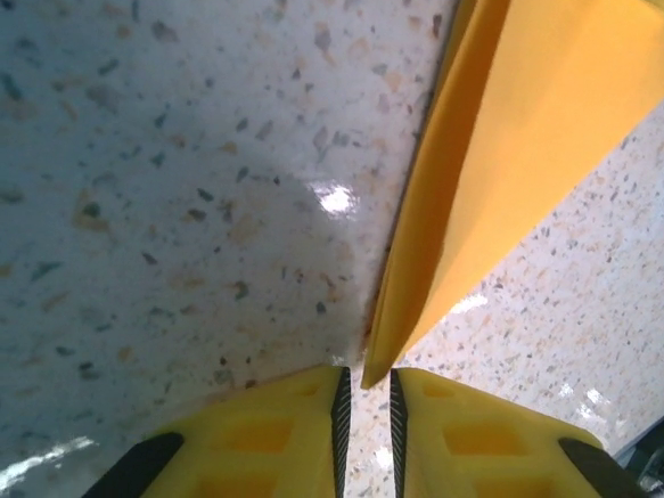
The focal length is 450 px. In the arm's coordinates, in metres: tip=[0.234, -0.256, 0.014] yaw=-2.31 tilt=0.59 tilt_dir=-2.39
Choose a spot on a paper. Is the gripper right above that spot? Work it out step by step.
Paper: at (560, 59)
Where the gripper would land: (364, 379)
Error right in the image ~ 0.049 m
Error up in the image ~ 0.061 m
Image right, in the arm's axes = (cos(yaw), sin(yaw)) = (cos(-2.31), sin(-2.31)) = (-0.674, -0.739)
Image up, in the arm's axes = (-sin(yaw), cos(yaw)) = (0.739, -0.674)
Move = error right * image right + error up * image up = 0.049 * (-0.674, -0.739) + 0.061 * (0.739, -0.674) = (0.012, -0.077) m
New position = tip + move = (0.234, -0.256) + (0.012, -0.077) = (0.246, -0.333) m
Distance to move = sqrt(0.012**2 + (-0.077)**2) = 0.078 m
Lined up (within 0.02 m)? 0.078 >= 0.02, so no
